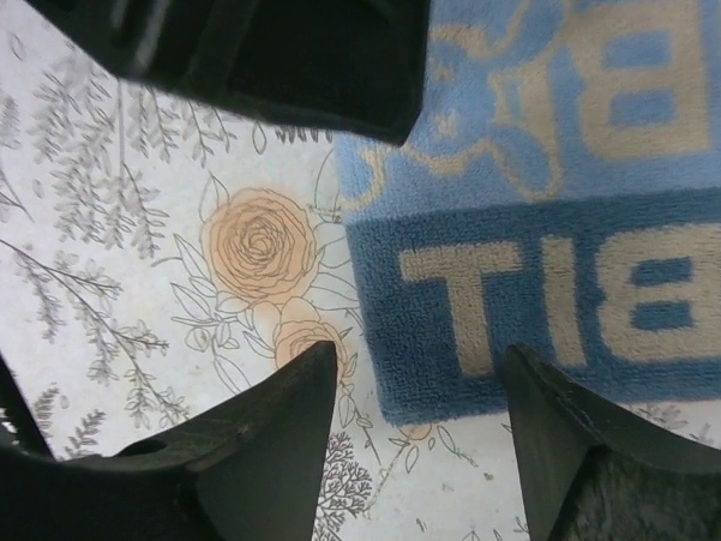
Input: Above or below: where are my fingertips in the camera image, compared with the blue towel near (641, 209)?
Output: below
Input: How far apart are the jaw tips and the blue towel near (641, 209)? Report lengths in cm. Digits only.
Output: 7.3
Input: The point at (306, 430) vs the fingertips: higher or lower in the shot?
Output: lower
